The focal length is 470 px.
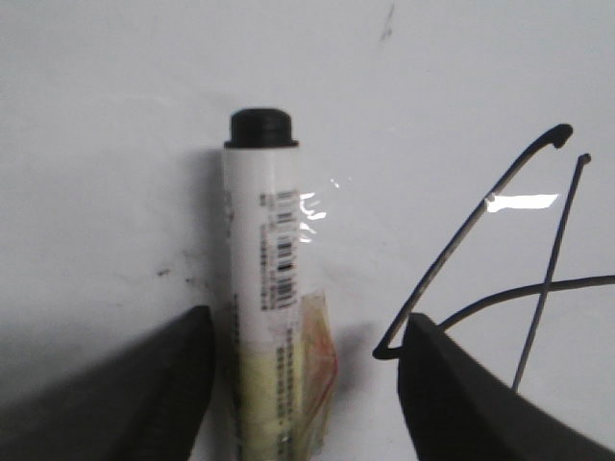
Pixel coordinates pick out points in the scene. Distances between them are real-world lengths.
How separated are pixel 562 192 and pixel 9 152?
142 mm

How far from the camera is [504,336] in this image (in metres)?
0.143

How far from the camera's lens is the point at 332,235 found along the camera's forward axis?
121 mm

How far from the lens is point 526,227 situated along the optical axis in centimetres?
13.8

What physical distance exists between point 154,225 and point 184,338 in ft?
0.091

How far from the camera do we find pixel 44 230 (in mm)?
102

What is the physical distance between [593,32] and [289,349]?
0.119 metres

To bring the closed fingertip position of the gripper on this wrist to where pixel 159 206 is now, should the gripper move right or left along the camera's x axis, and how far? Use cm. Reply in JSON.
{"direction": "left", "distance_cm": 3.3}

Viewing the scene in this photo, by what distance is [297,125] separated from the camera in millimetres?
113

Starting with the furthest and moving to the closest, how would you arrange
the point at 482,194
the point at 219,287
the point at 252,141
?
the point at 482,194 → the point at 219,287 → the point at 252,141

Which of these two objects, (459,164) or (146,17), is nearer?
(146,17)

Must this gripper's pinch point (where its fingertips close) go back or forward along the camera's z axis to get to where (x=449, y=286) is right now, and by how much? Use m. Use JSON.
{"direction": "forward", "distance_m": 0.018}

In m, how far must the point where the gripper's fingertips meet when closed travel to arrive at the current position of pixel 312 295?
0.012

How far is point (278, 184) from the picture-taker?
0.091 m

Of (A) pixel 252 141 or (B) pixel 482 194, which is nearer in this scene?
(A) pixel 252 141

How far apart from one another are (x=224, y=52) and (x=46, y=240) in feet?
0.183

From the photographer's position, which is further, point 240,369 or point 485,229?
point 485,229

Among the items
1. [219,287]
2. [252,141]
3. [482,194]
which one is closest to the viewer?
[252,141]

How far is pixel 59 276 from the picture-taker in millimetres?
104

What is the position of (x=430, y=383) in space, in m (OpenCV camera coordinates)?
(0.024, 0.034, 0.094)

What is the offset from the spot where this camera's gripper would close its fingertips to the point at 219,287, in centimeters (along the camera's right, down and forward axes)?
(-2.0, -1.5, -0.5)

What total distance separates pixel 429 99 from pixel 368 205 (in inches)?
1.23

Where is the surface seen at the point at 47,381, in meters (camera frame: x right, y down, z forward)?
(-0.058, 0.038, 0.107)

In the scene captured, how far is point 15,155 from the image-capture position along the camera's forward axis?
98mm

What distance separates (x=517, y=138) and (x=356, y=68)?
0.168ft

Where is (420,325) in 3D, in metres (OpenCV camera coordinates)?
(0.025, 0.025, 0.106)

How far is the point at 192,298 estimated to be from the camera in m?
0.110
